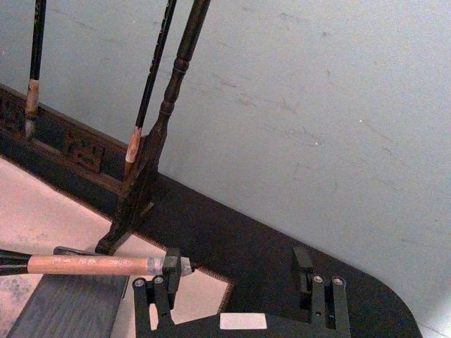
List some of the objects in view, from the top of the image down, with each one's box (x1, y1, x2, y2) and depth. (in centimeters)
dark wooden brush stand: [96, 0, 210, 254], 28.3 cm
wooden handle brush: [25, 0, 46, 140], 28.2 cm
wooden handle brush: [125, 0, 177, 177], 27.0 cm
beige felt mat: [0, 158, 232, 338], 29.7 cm
wooden handle brush: [0, 249, 194, 276], 19.2 cm
dark grey wooden block: [7, 275, 128, 338], 18.7 cm

